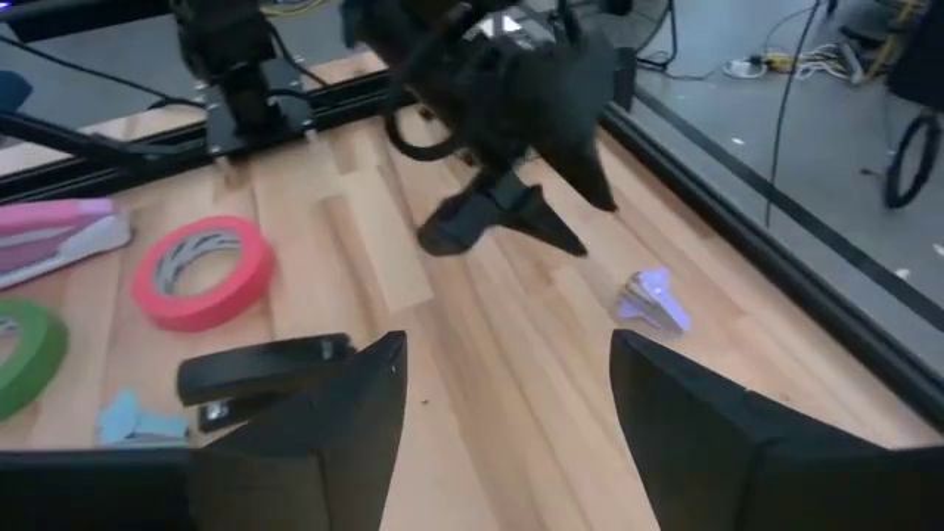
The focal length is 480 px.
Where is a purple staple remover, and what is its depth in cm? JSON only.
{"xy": [646, 301], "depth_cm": 36.2}
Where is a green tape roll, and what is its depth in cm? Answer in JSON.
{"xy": [27, 370], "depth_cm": 37.3}
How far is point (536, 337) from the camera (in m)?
0.372
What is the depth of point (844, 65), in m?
2.108
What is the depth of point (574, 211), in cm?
46.1
